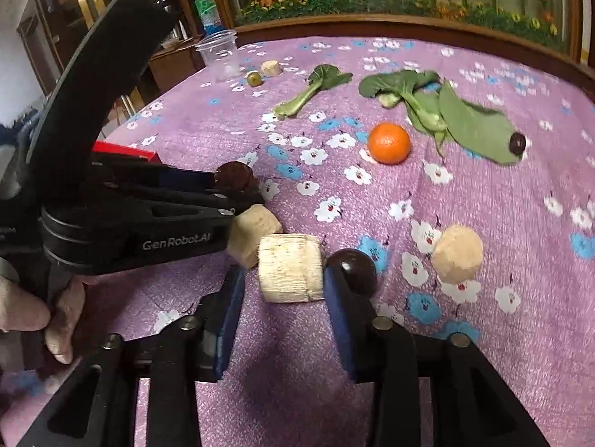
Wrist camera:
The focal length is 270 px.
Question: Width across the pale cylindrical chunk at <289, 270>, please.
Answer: approximately 3.0 centimetres

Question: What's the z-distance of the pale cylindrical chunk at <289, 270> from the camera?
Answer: approximately 12.0 centimetres

